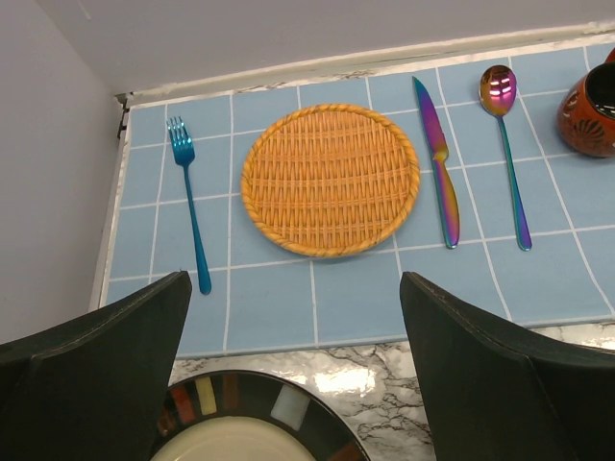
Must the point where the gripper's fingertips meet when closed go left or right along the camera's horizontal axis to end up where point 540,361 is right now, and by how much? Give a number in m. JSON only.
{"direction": "right", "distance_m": 0.044}

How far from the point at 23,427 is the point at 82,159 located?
1.443 feet

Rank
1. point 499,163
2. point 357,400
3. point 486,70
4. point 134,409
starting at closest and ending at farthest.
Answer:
point 134,409
point 357,400
point 499,163
point 486,70

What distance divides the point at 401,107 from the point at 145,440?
40.7cm

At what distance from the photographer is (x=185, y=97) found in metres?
0.472

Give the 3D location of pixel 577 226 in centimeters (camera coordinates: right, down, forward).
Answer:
(24.9, -0.8, 34.7)

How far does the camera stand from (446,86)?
1.413 feet

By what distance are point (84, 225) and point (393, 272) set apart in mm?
343

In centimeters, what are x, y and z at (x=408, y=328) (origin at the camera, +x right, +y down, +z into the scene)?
(3.7, 3.5, 14.0)

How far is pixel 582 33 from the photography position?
17.56 inches

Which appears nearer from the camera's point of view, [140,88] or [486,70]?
[486,70]

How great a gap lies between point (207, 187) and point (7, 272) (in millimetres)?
194

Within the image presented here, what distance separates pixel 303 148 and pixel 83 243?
0.266 m

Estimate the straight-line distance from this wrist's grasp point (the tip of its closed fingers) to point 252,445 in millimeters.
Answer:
191

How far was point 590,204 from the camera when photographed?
1.163ft

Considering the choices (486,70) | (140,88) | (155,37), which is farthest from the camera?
(140,88)

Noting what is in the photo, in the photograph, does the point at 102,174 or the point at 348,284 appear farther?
the point at 102,174

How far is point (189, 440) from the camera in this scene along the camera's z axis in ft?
0.923

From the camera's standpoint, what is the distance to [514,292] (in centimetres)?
33.0

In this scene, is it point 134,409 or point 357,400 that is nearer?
point 134,409

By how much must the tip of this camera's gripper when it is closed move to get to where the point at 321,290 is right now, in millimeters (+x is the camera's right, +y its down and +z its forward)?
(17, 33, 202)

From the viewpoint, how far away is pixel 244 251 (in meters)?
0.378

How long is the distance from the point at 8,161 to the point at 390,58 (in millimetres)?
433

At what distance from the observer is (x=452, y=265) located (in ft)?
1.137

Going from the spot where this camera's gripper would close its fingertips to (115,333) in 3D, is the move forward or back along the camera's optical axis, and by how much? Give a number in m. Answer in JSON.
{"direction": "back", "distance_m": 0.055}

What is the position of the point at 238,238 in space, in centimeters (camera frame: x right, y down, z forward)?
(-7.3, 0.4, 38.5)

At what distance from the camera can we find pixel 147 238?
398 mm
